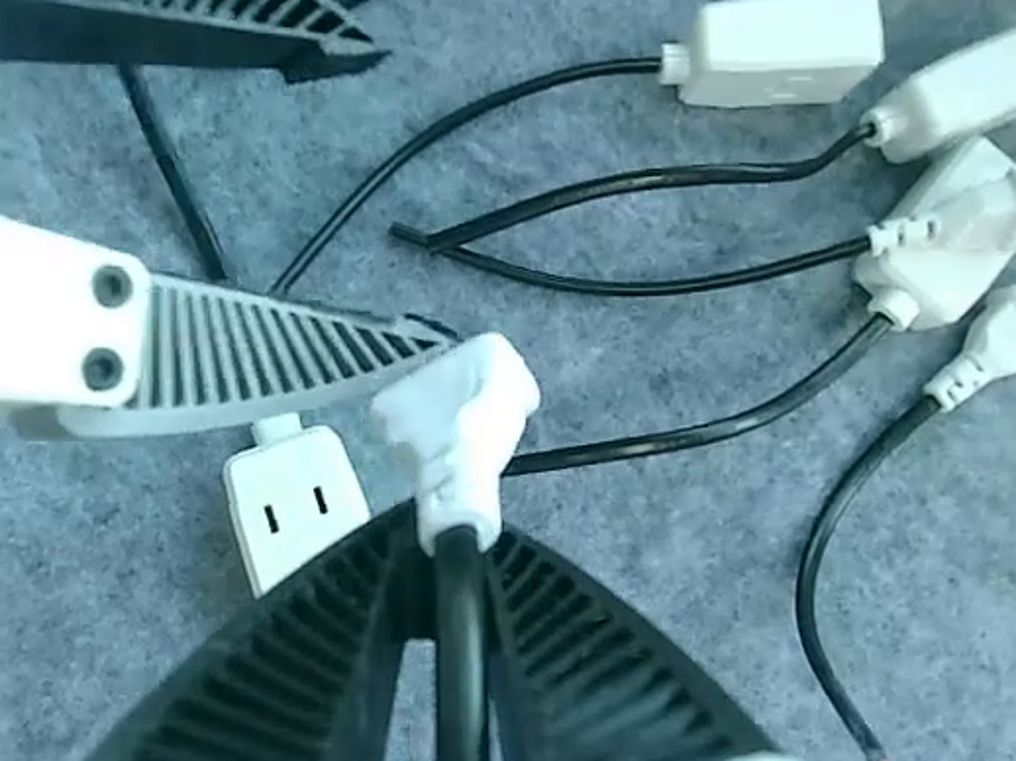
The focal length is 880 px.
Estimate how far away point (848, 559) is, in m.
0.241
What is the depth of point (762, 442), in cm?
24.1
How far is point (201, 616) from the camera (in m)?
0.217
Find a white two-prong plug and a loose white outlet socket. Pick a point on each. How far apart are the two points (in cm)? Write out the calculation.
White two-prong plug: pixel (456, 422), depth ≈ 11.9 cm
Loose white outlet socket: pixel (297, 508), depth ≈ 20.5 cm
Difference across the image ≈ 5.0 cm
Depth difference = 20.5 − 11.9 = 8.6 cm
Straight-line distance = √(difference across the image² + depth difference²) = √(5.0² + 8.6²) = 9.9 cm
